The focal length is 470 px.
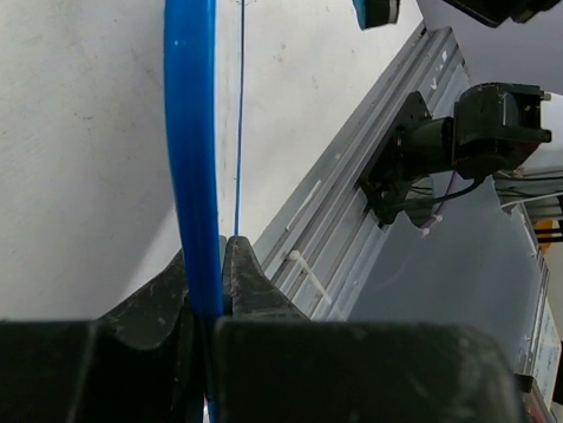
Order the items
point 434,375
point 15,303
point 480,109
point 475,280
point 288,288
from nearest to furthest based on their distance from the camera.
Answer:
point 434,375
point 15,303
point 288,288
point 480,109
point 475,280

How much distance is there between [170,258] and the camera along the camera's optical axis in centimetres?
31.7

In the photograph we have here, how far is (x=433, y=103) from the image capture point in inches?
26.50

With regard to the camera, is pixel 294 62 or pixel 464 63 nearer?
pixel 294 62

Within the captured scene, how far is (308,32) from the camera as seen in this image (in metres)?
0.466

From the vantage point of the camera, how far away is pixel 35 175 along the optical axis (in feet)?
0.827

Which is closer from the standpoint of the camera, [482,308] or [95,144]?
[95,144]

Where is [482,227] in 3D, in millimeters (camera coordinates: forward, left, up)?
(768, -317, -25)

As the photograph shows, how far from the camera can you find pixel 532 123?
1.531 feet

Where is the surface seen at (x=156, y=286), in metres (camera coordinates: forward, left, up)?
(0.098, 0.027, -0.016)

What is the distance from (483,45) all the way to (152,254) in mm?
665

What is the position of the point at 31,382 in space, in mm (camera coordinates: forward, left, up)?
(31, 17, -12)

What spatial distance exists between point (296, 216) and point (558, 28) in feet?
1.749

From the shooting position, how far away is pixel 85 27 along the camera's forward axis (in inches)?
11.14

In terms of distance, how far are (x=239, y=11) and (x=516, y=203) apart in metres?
0.722

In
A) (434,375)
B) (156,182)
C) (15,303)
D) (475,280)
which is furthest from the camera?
(475,280)

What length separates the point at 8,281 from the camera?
23.7cm

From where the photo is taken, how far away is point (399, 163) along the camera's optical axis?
0.555 meters

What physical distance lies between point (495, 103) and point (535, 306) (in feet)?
2.005

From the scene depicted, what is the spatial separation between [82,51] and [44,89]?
38mm

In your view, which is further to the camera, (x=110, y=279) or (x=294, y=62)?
(x=294, y=62)

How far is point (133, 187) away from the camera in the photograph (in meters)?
0.300

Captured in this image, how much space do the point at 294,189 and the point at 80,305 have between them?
221 millimetres
